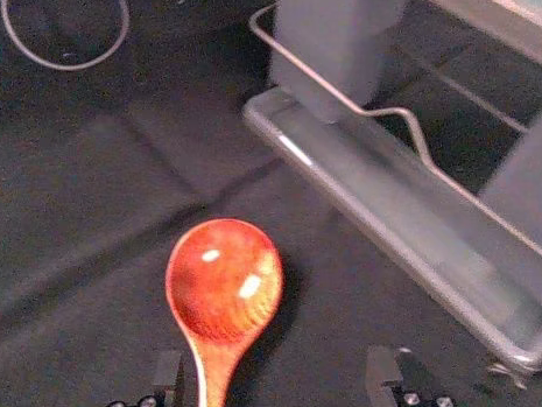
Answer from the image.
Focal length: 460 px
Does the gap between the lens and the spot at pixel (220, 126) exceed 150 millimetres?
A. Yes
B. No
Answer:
A.
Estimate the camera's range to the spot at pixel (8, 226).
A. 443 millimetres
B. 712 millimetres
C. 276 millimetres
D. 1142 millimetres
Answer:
C.
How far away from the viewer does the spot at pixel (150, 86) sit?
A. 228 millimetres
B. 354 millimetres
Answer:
B.
